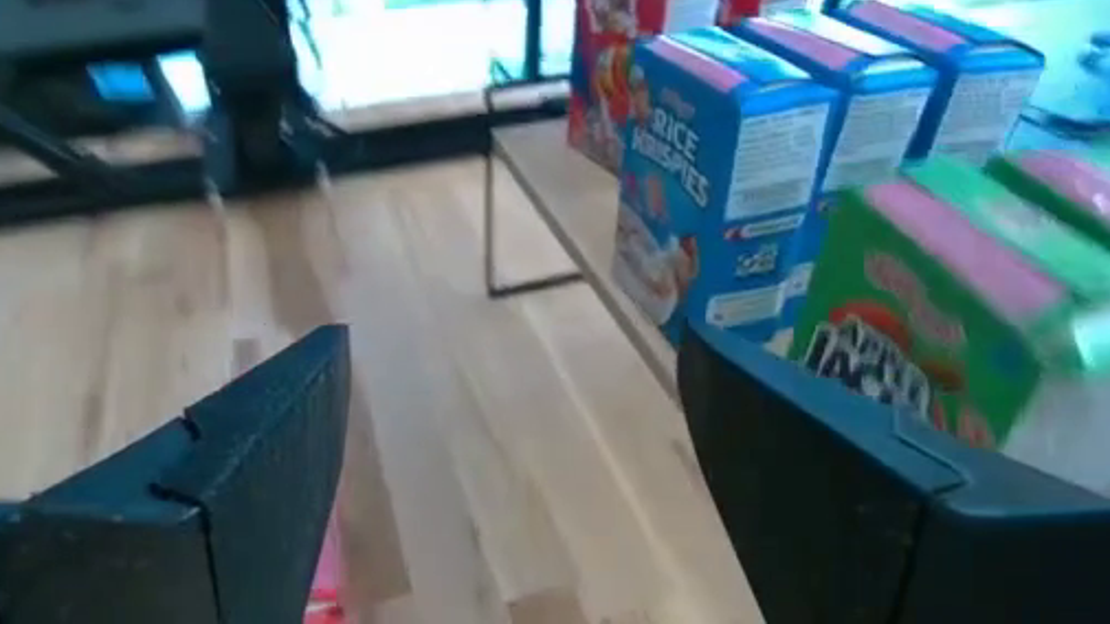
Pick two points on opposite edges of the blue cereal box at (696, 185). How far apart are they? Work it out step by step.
Real size: about 8.1 cm
Edge pixels: (622, 177), (809, 198)
Size in pixels = sqrt((809 - 622)^2 + (198 - 177)^2) = 188 px
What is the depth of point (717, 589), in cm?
37.5
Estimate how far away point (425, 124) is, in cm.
81.9
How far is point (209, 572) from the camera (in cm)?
6.1
